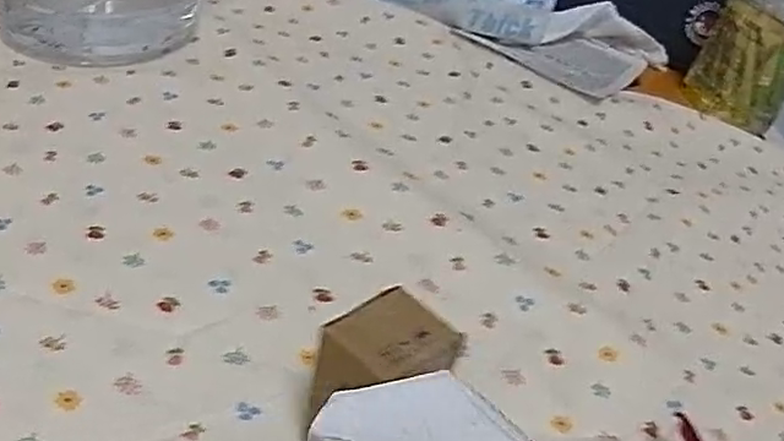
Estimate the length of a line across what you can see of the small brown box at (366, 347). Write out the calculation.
Actual span ≈ 3.8 cm
Edges: (312, 367), (446, 319)
Span in pixels = √((446 − 312)² + (367 − 319)²) = 142 px
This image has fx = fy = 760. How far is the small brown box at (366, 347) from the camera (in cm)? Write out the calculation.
Depth = focal length × actual span ÷ span in pixels = 760 × 3.8 ÷ 142 = 20.3 cm
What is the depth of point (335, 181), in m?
0.32
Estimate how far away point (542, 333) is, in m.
0.29
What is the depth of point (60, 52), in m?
0.33
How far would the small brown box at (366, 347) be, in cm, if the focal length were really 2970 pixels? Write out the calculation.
Depth = focal length × actual span ÷ span in pixels = 2970 × 3.8 ÷ 142 = 79.5 cm
